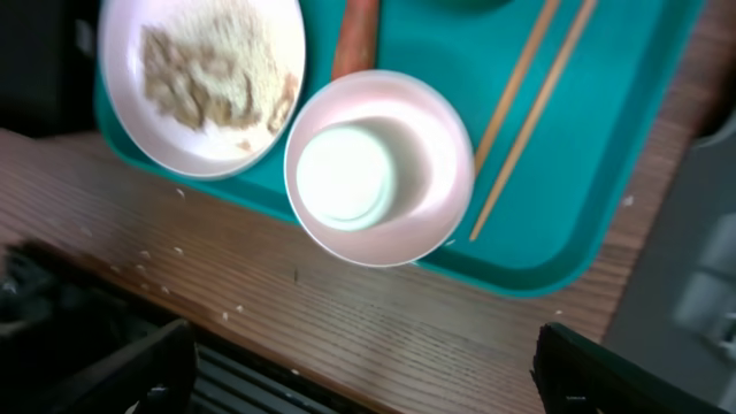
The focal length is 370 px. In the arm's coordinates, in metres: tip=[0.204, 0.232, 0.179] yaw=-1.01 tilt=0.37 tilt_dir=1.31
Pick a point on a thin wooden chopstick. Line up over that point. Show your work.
Thin wooden chopstick: pixel (495, 199)
Going straight down, the gripper lands at: (424, 228)
Error right in the picture: about 0.043 m
Error up in the picture: about 0.013 m
Picture right, in the arm's axes = (cos(yaw), sin(yaw)) = (cos(-1.01), sin(-1.01)) = (0.532, -0.847)
Picture up, in the arm's axes = (-sin(yaw), cos(yaw)) = (0.847, 0.532)
Move = error right * picture right + error up * picture up = 0.043 * (0.532, -0.847) + 0.013 * (0.847, 0.532) = (0.034, -0.030) m
Goal = tip + move = (0.204, 0.232) + (0.034, -0.030) = (0.238, 0.202) m
Distance to move = sqrt(0.034^2 + (-0.030)^2) = 0.045 m
Already lined up (within 0.02 m)? 0.045 >= 0.02, so no
